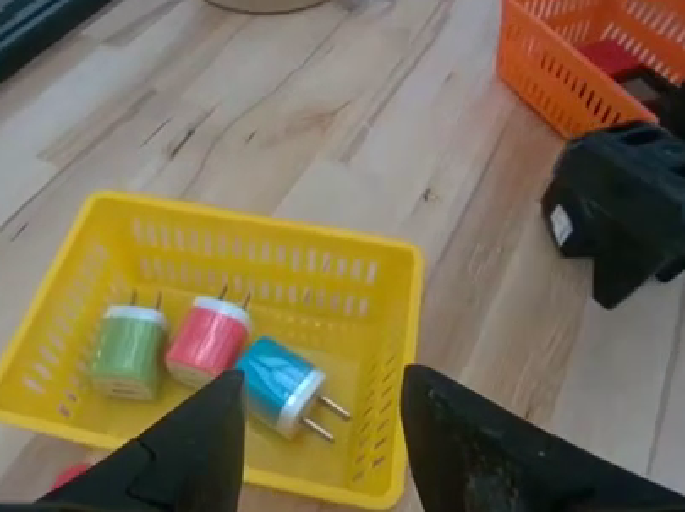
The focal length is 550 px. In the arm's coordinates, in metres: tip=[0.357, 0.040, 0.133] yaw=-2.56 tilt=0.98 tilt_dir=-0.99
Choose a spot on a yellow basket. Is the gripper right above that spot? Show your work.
Yellow basket: pixel (65, 354)
Spot straight below the gripper: (309, 509)
Offset right in the picture ≈ -0.101 m
Offset up in the picture ≈ 0.069 m
Picture right, in the arm's axes = (cos(yaw), sin(yaw)) = (cos(-2.56), sin(-2.56)) = (-0.836, -0.549)
Picture up, in the arm's axes = (-sin(yaw), cos(yaw)) = (0.549, -0.836)
Move = offset right × picture right + offset up × picture up = -0.101 × (-0.836, -0.549) + 0.069 × (0.549, -0.836) = (0.122, -0.002) m
Goal = tip + move = (0.357, 0.040) + (0.122, -0.002) = (0.479, 0.038) m
Length of the move = √(0.122² + (-0.002)²) = 0.122 m
Lined up (within 0.02 m)? 0.122 ≥ 0.02, so no
